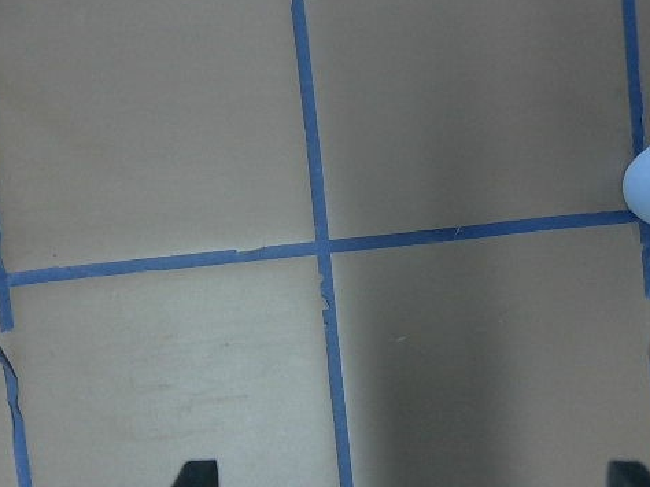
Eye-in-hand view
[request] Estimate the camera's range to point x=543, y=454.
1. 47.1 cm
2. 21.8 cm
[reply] 1
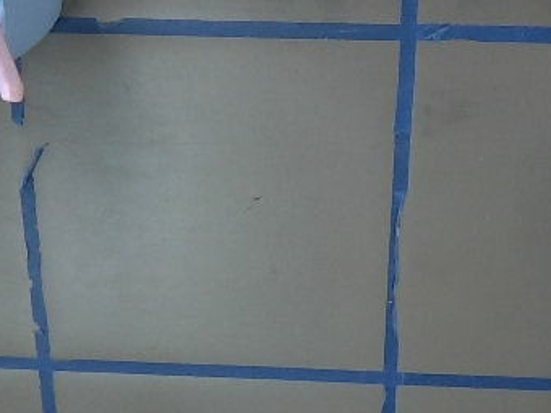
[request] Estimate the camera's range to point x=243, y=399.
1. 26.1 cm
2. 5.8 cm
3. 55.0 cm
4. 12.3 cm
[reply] 3
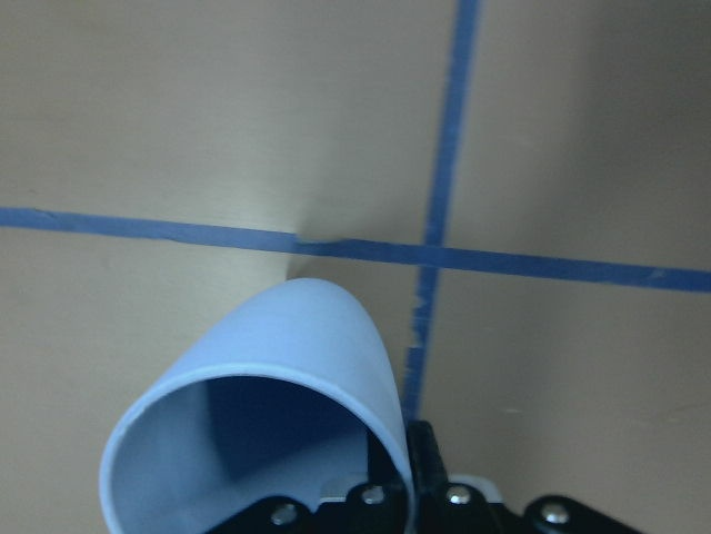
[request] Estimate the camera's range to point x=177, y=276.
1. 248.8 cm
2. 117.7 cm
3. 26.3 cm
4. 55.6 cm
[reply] 3
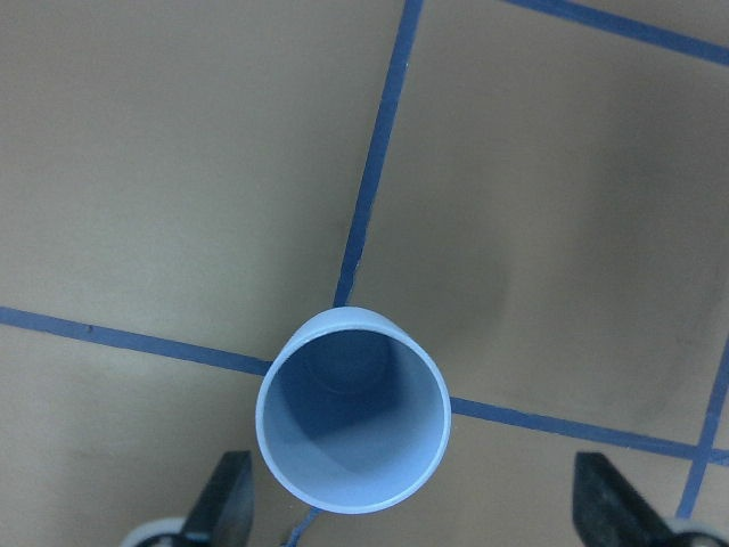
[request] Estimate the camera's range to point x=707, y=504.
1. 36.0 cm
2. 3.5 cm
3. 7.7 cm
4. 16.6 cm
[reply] 1
